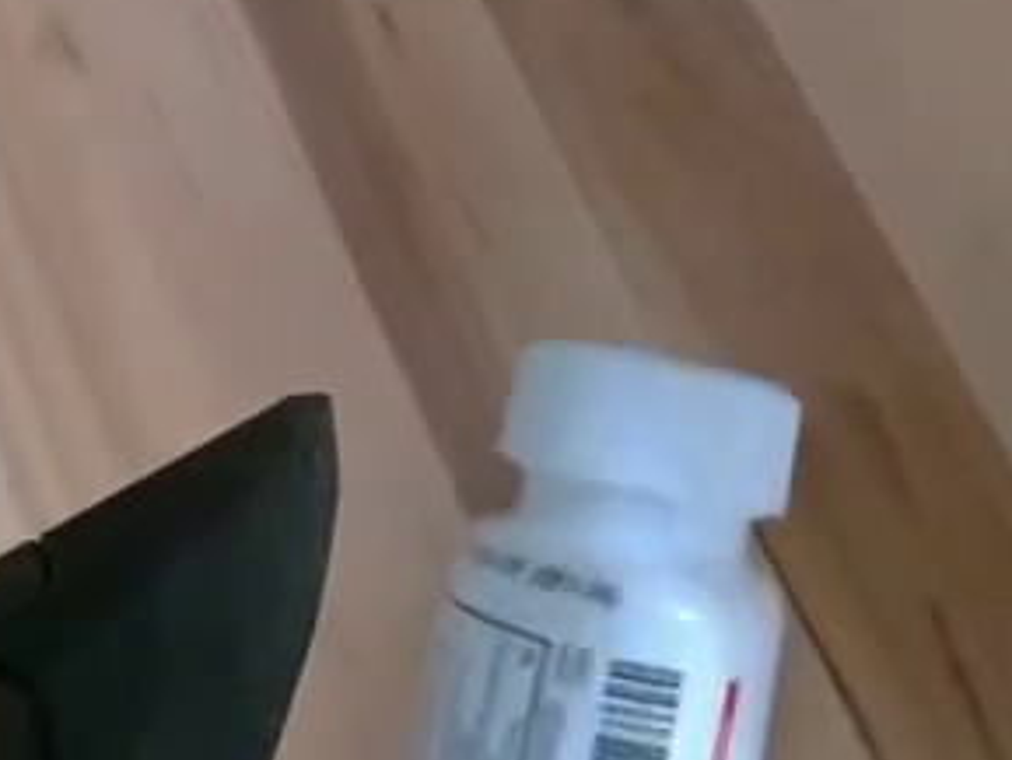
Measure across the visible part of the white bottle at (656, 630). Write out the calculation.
Physical span: about 4.5 cm
Edge pixels: (446, 596), (778, 650)
Apparent span = sqrt((778 - 446)^2 + (650 - 596)^2) = 336 px
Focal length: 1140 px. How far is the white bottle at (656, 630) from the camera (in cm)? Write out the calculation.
Distance from the camera = focal length * physical span / apparent span = 1140 * 4.5 / 336 = 15.3 cm
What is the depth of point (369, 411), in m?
0.205
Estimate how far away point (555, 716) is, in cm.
14.1
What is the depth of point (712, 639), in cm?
14.4
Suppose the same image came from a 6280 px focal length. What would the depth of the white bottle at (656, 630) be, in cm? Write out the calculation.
Distance from the camera = focal length * physical span / apparent span = 6280 * 4.5 / 336 = 84.1 cm
